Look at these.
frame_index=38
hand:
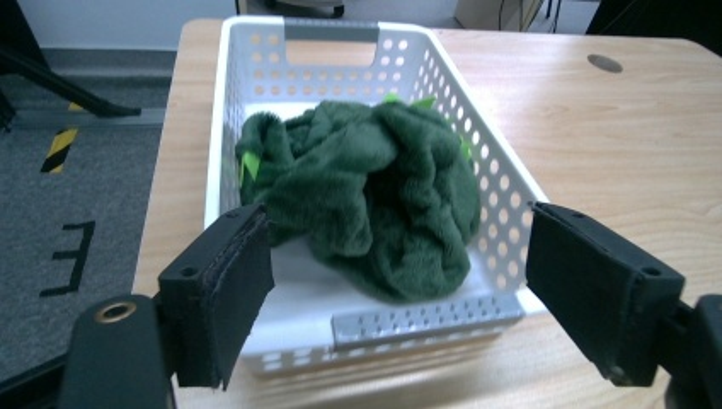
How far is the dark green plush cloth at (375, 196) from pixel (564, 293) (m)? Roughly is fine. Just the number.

0.15

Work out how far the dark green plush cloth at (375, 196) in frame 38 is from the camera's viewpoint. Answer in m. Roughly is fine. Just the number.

0.23

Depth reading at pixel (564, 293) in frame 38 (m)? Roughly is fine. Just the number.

0.09

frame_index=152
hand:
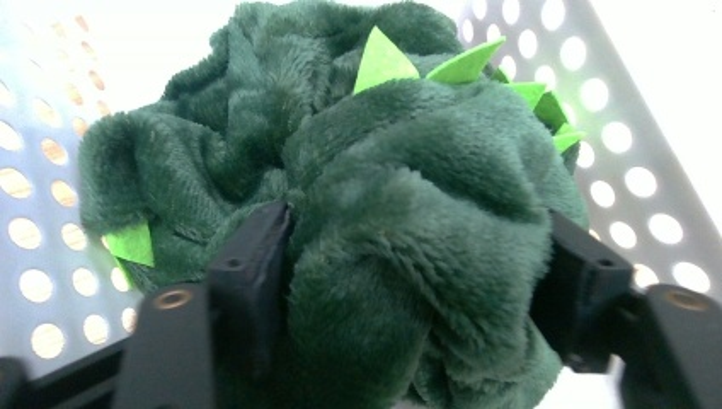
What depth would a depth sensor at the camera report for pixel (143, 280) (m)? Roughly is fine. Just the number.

0.12

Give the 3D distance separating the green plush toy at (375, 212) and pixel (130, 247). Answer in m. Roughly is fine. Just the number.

0.10

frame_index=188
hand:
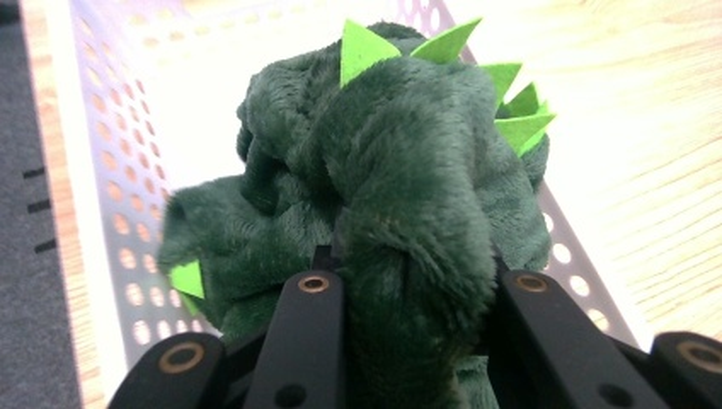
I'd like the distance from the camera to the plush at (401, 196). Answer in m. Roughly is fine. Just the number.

0.07

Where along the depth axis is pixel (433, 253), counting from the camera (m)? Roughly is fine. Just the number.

0.07

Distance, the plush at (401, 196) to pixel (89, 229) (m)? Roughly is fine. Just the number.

0.11

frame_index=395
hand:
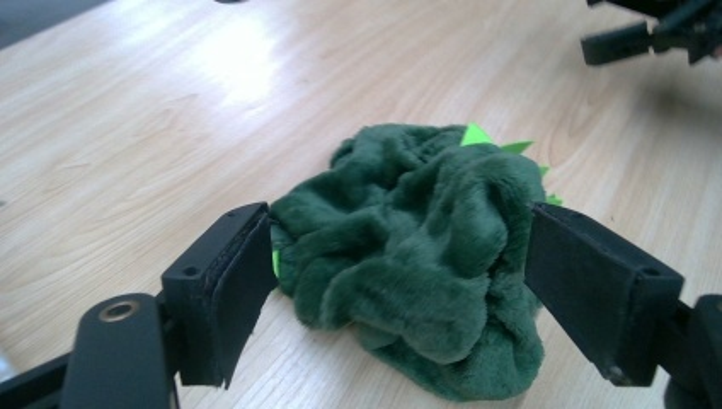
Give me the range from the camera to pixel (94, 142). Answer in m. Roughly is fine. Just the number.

0.28

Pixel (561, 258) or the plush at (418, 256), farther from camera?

plush at (418, 256)

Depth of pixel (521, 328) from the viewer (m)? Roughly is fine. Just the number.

0.16

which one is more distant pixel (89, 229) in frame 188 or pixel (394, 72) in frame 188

pixel (89, 229) in frame 188

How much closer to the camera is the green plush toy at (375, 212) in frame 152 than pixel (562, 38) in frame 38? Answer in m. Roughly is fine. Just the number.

0.49

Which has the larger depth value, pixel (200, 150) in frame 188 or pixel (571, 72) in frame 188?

pixel (571, 72) in frame 188

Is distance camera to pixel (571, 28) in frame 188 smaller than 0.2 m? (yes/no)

No

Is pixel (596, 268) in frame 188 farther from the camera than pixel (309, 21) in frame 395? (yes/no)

No

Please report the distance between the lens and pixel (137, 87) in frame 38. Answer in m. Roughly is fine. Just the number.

1.26

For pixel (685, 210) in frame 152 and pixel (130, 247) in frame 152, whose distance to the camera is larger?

pixel (130, 247) in frame 152

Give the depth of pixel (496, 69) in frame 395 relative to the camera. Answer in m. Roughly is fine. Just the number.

0.34

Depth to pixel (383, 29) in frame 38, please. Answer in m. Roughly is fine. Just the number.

0.31

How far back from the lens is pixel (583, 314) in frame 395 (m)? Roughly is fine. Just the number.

0.08

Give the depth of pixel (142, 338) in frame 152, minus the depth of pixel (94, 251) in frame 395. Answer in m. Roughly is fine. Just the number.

-0.18

